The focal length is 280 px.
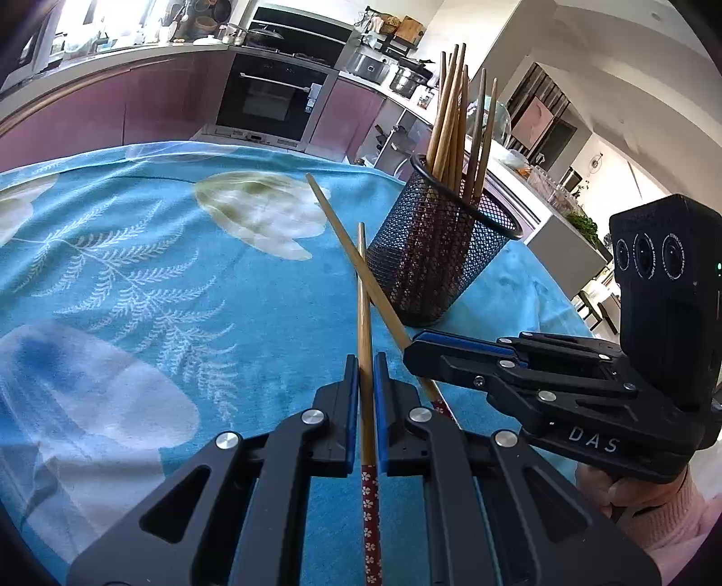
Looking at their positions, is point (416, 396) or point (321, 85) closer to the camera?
point (416, 396)

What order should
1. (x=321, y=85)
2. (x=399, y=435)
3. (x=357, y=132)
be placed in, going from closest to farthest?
(x=399, y=435) < (x=321, y=85) < (x=357, y=132)

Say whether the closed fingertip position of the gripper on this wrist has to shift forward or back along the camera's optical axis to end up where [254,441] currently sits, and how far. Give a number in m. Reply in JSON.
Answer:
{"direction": "back", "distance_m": 0.060}

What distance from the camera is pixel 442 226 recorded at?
15.1 cm

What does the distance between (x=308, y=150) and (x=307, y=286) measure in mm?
2317

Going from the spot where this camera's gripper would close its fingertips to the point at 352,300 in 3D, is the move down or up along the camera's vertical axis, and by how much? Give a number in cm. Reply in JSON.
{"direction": "up", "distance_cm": 2.8}

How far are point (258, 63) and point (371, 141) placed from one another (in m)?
1.10

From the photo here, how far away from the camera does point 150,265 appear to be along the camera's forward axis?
0.13m

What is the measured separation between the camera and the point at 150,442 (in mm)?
79

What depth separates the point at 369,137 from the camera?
6.093 ft

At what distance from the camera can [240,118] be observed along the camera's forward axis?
1.75m

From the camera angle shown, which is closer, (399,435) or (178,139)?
(399,435)

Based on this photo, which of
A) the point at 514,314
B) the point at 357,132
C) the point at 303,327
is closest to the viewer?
the point at 303,327

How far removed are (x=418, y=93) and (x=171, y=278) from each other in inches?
78.55

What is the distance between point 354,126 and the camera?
2.03 meters

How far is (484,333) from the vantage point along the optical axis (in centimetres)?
23.1

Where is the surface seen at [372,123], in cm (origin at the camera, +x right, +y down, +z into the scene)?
(6.5, -128.0, 184.8)

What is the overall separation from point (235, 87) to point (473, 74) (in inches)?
66.87

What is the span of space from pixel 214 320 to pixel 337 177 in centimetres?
23.0

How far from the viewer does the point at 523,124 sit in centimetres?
271.6

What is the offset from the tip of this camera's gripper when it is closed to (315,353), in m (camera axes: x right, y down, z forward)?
(-0.027, 0.000, 0.020)

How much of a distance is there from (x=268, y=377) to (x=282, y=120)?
231.6cm

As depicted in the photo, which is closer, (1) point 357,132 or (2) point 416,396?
(2) point 416,396

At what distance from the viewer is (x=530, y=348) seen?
0.13 meters

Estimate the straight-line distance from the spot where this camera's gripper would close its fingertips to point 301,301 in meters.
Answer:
0.06

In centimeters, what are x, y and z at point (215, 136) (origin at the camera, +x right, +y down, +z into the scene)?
(-119.4, -124.0, 174.2)

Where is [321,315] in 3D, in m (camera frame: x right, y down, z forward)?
(-0.026, 0.015, 0.171)
